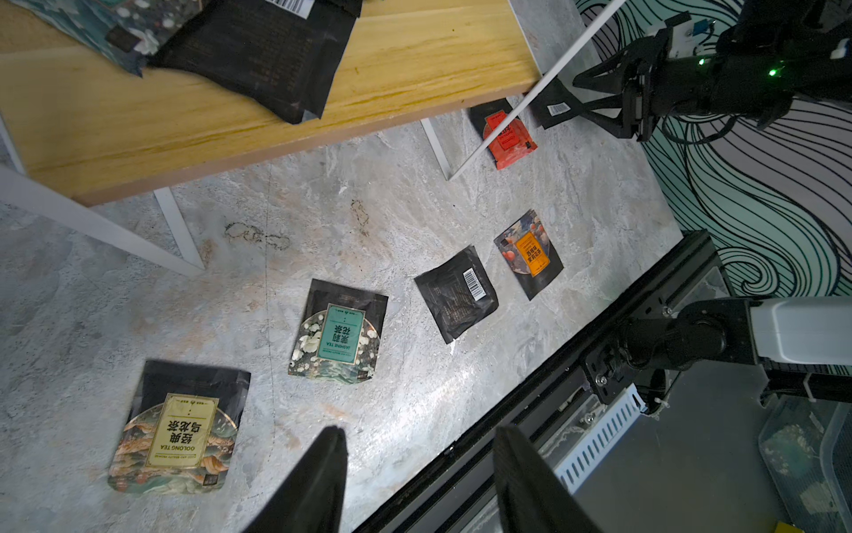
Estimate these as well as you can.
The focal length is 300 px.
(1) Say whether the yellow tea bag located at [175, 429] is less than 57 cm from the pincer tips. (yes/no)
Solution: yes
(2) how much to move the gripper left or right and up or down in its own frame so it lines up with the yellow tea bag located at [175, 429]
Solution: left 19.8 cm and down 12.7 cm
